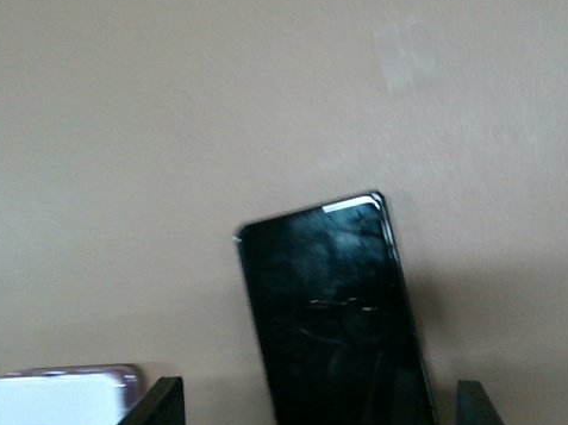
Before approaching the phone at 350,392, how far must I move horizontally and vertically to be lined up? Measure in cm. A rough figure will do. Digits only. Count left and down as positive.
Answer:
-1, 2
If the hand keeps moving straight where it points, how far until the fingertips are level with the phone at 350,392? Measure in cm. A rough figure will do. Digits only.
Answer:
3
